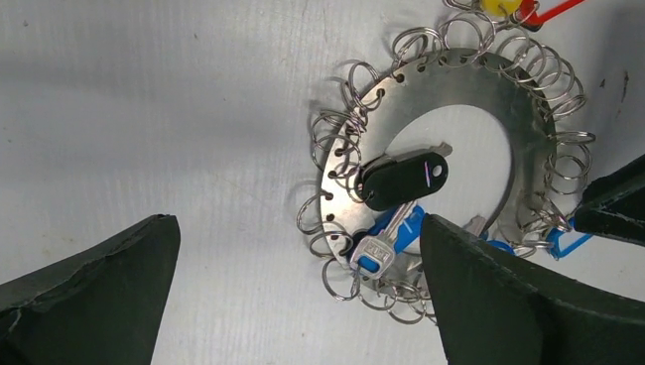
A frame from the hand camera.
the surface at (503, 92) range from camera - 22.1 centimetres.
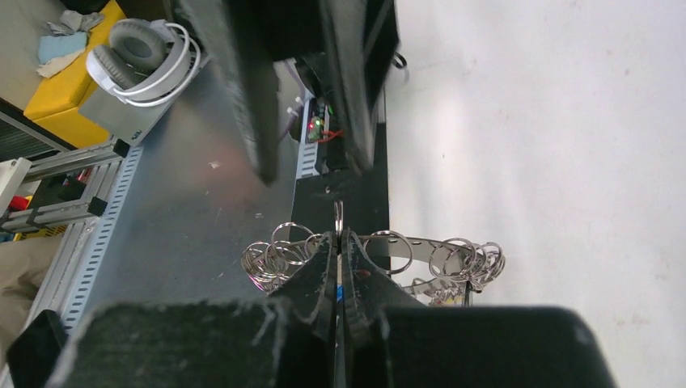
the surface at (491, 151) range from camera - 39.2 centimetres.
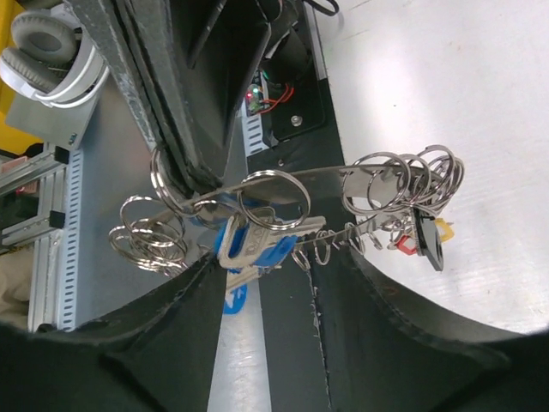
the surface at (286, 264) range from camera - 42.2 centimetres.
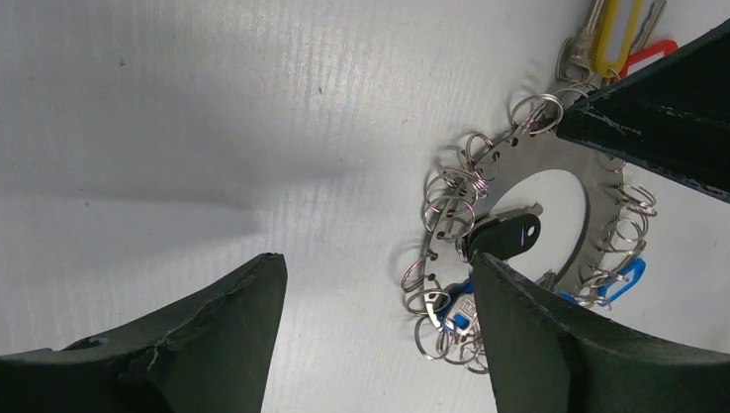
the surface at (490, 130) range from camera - 19.5 centimetres.
